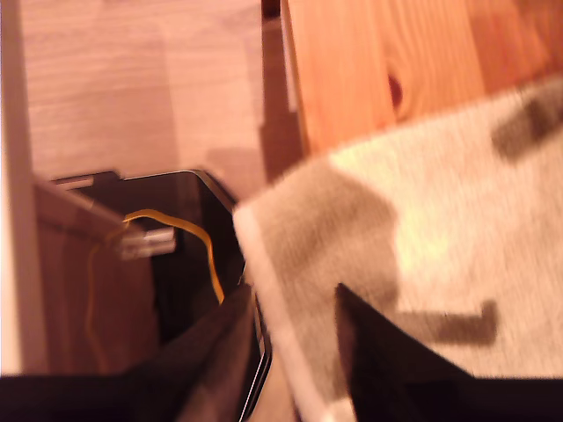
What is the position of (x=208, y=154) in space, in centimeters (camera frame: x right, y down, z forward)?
(-19.4, -14.2, 100.0)

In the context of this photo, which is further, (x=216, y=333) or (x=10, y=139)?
(x=10, y=139)

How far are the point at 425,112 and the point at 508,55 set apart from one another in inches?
1.97

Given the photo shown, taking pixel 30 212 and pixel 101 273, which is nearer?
pixel 30 212

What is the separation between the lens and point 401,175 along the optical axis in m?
0.182

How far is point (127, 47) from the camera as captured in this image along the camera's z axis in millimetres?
1052

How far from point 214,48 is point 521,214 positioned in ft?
3.327

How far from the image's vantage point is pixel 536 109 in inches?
7.29

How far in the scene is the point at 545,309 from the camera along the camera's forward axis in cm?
17.3

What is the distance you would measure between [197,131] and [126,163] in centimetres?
19.4

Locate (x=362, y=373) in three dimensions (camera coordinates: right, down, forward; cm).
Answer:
(1.9, 4.0, 9.9)

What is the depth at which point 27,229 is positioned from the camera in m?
0.190

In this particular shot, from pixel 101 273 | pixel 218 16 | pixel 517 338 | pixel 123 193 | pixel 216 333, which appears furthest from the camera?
pixel 218 16

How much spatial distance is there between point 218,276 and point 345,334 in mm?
728

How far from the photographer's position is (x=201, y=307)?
2.625ft

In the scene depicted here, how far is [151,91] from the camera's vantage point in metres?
1.033

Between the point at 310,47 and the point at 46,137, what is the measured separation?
41.14 inches

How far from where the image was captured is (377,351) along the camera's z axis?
8.8cm

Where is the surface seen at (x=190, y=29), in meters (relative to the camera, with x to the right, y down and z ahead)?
(-0.253, -0.479, 1.059)

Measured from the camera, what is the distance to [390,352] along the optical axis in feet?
0.286

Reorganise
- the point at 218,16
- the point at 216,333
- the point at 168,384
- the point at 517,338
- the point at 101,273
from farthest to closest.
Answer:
1. the point at 218,16
2. the point at 101,273
3. the point at 517,338
4. the point at 216,333
5. the point at 168,384

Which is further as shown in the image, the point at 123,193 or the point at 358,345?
the point at 123,193

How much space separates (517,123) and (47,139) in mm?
1112
